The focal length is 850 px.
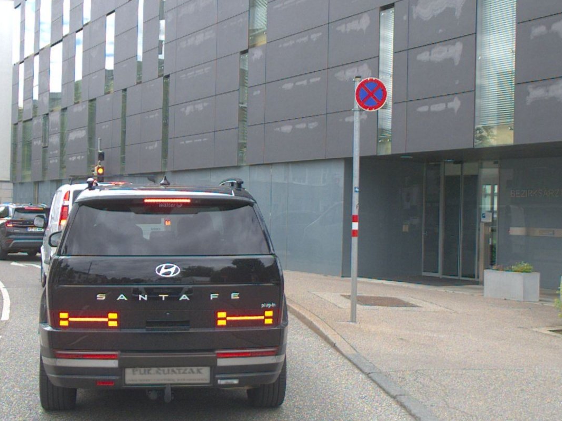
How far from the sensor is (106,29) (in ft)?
115

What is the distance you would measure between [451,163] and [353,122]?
3197 millimetres

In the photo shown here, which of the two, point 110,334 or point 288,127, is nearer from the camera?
point 110,334

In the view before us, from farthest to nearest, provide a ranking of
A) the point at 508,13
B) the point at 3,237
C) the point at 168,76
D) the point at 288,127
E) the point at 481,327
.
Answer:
1. the point at 168,76
2. the point at 3,237
3. the point at 288,127
4. the point at 508,13
5. the point at 481,327

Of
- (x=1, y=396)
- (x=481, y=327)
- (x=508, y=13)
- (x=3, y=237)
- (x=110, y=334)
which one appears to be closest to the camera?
(x=110, y=334)

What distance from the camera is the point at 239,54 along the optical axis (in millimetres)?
25089

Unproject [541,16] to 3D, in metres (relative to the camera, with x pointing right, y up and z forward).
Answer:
(4.65, 3.32, 15.81)

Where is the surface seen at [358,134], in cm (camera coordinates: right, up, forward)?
(182, 171, 2030)

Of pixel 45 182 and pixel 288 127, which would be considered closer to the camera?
pixel 288 127

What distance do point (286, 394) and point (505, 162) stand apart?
14.7 metres

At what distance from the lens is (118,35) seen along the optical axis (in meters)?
33.9

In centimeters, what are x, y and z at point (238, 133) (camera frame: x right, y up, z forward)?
(-126, 216, 2512)

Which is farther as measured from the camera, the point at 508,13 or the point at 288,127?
the point at 288,127

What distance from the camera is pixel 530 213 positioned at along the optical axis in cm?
1974

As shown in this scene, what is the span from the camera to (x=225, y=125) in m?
25.9

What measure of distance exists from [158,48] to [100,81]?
236 inches

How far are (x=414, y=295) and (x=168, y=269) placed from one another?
10.6 metres

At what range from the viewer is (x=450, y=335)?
10.5 m

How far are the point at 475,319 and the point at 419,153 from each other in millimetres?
7163

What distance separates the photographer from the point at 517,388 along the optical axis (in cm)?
749

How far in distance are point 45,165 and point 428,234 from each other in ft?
84.9

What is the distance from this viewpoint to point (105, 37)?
3495 cm

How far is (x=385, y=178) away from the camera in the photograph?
2151 cm
